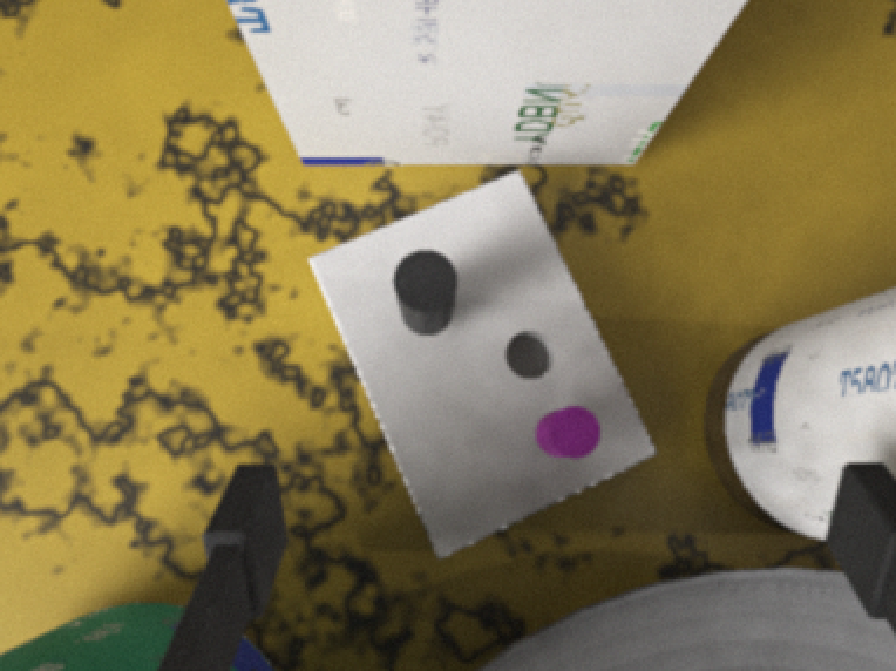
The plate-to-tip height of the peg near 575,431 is 22 millimetres.
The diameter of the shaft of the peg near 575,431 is 11 millimetres.
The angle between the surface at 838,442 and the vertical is 0°.
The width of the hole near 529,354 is 12 millimetres.
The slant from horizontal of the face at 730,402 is 89°.
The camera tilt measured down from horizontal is 81°.
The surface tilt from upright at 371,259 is 90°.
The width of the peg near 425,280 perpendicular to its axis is 13 millimetres.
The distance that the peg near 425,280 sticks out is 32 millimetres.
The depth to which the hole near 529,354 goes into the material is 8 millimetres.
